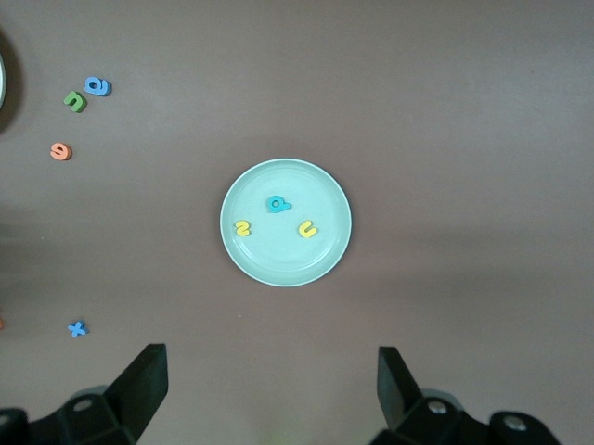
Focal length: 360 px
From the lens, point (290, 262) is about 0.579 meters away.
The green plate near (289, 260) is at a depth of 0.578 meters.
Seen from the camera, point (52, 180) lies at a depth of 0.565 meters.
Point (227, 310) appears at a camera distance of 0.603 meters.
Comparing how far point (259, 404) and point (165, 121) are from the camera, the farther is point (259, 404).
